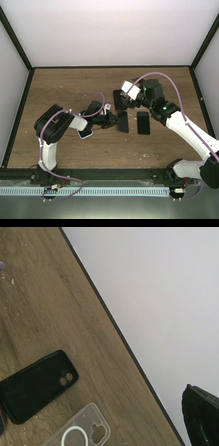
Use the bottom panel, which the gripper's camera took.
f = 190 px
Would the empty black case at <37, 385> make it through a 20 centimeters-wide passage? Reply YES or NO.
YES

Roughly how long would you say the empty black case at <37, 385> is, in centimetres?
Around 15 centimeters, longest side.

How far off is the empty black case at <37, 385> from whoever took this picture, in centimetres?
Estimated at 34 centimeters.

